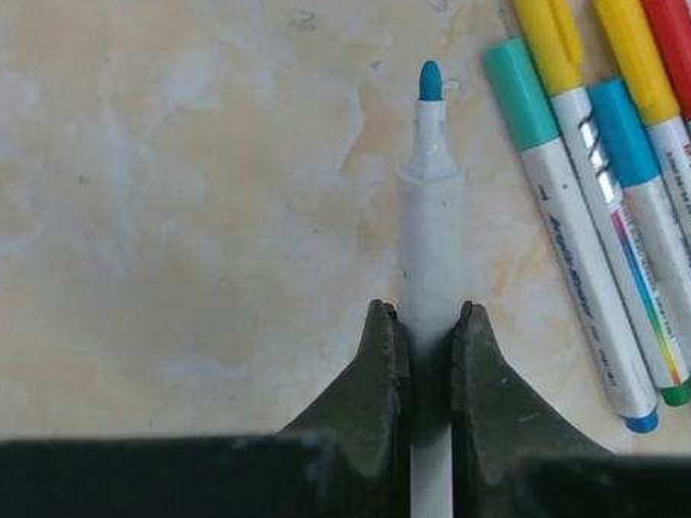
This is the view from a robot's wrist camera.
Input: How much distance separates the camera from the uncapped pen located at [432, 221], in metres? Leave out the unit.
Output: 0.114
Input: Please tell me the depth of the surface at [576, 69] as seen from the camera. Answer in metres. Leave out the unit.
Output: 0.173
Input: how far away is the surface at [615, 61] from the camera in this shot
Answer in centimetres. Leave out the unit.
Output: 17.8
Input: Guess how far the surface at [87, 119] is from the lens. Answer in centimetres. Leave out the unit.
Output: 20.7
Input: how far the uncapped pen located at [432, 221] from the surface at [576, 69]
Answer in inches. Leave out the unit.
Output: 3.5
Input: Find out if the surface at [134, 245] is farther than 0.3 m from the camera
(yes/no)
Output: No
